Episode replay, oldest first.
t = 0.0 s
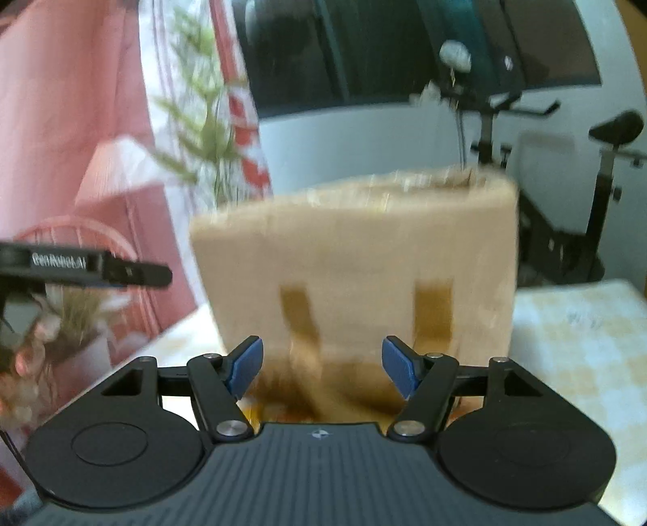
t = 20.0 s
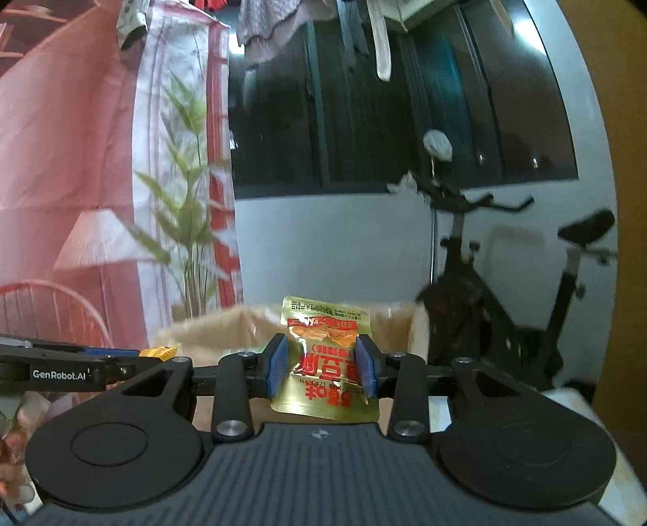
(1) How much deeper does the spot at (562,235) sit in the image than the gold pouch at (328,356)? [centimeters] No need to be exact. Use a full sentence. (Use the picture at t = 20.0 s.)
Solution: Along the optical axis, the spot at (562,235) is offset behind the gold pouch at (328,356) by 65 centimeters.
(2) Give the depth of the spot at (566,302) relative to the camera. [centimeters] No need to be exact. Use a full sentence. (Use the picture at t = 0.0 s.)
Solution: The distance from the camera to the spot at (566,302) is 36 centimeters.
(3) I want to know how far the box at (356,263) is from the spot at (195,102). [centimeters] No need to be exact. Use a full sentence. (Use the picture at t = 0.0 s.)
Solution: The segment joining the box at (356,263) and the spot at (195,102) has a length of 71 centimeters.
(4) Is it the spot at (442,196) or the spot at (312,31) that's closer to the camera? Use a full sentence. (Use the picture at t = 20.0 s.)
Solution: Looking at the spot at (442,196) and the spot at (312,31), the camera sits closer to the spot at (442,196).
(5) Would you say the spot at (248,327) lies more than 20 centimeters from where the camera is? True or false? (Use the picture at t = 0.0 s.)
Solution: True.
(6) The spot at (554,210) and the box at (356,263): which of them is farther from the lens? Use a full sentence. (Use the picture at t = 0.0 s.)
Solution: Of the spot at (554,210) and the box at (356,263), the one with the larger depth is the spot at (554,210).
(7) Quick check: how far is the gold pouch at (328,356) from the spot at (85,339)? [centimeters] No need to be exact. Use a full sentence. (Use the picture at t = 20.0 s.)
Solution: The distance of the gold pouch at (328,356) from the spot at (85,339) is about 63 centimeters.
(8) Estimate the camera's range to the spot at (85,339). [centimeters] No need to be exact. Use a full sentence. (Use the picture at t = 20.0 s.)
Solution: The camera is separated from the spot at (85,339) by 49 centimeters.
